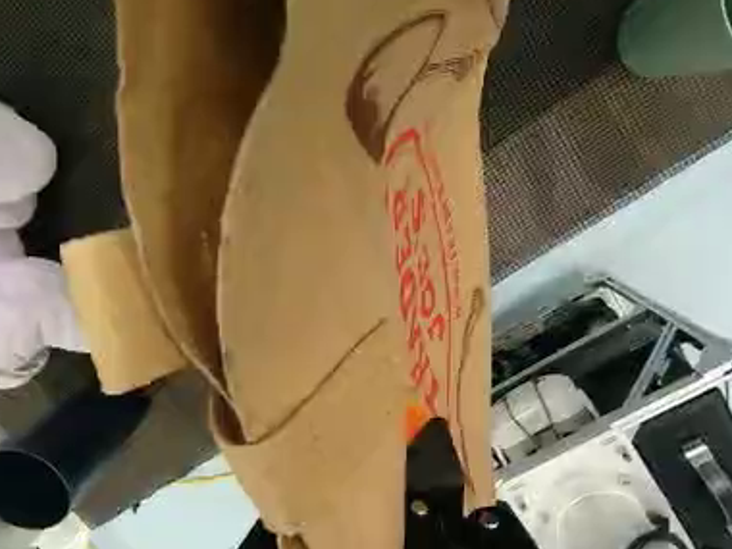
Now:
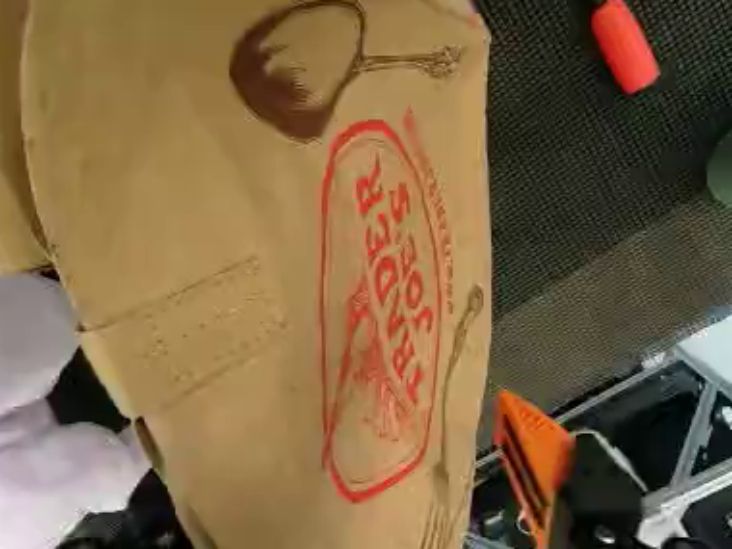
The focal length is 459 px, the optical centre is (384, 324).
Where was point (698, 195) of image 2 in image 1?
[611, 66]
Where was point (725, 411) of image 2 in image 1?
[683, 346]
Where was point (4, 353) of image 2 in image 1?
out of view
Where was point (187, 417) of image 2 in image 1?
moved
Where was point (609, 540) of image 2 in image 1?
on the gripper
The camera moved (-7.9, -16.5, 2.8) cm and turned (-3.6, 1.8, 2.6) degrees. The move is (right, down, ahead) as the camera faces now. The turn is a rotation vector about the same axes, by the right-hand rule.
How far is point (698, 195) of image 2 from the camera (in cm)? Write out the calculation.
Same point in image 1: (611, 66)
Lens distortion: small
Without the rotation = (611, 66) rotated by (3.6, -1.8, -2.6) degrees = (589, 21)
Disparity in y = 21 - 195 = -174 px
Pixels from centre = 21 - 324 = -303 px
Depth = (focal length * move down - pixels from centre * move ahead) / disparity = (459 * (-16.5) - (-303) * 2.8) / (-174) = (-7573.5 - (-848.4)) / (-174) = -6725.1 / (-174) = 38.6 cm
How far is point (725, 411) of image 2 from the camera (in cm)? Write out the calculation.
Same point in image 1: (683, 346)
Lens distortion: small
Without the rotation = (683, 346) rotated by (3.6, -1.8, -2.6) degrees = (663, 304)
Disparity in y = 304 - 411 = -107 px
Pixels from centre = 304 - 324 = -20 px
Depth = (focal length * move down - pixels from centre * move ahead) / disparity = (459 * (-16.5) - (-20) * 2.8) / (-107) = (-7573.5 - (-56)) / (-107) = -7517.5 / (-107) = 70.3 cm
